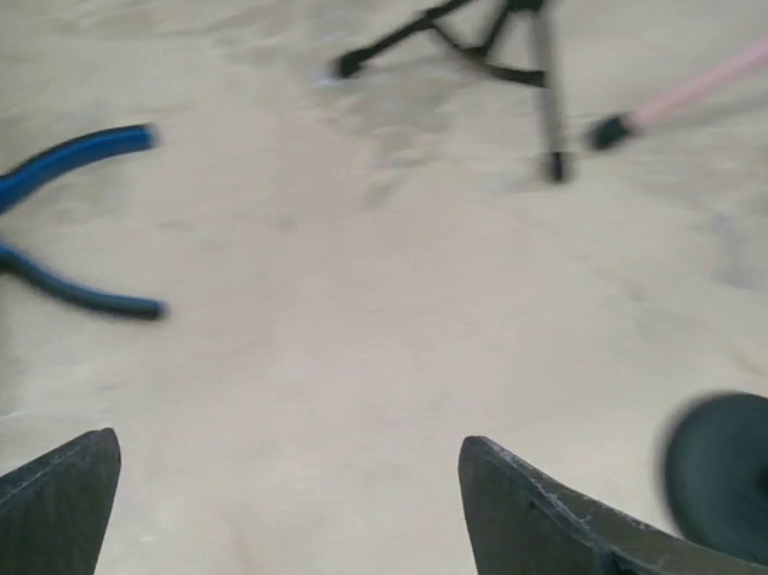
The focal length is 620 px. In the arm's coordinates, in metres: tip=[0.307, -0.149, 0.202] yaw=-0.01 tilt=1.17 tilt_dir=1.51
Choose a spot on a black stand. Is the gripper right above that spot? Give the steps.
Black stand: at (539, 79)
Where the gripper would land: (255, 503)
Gap right in the image ≈ 0.183 m
Gap up in the image ≈ 0.286 m
Image right, in the arm's axes = (cos(yaw), sin(yaw)) = (cos(-0.01), sin(-0.01)) = (1.000, -0.010)
Image up, in the arm's axes = (-sin(yaw), cos(yaw)) = (0.010, 1.000)
Move = gap right * image right + gap up * image up = 0.183 * (1.000, -0.010) + 0.286 * (0.010, 1.000) = (0.186, 0.284) m
Target = tip + move = (0.307, -0.149) + (0.186, 0.284) = (0.493, 0.135) m
Distance to move = sqrt(0.186^2 + 0.284^2) = 0.339 m
Lined up (within 0.02 m)? 0.339 >= 0.02, so no
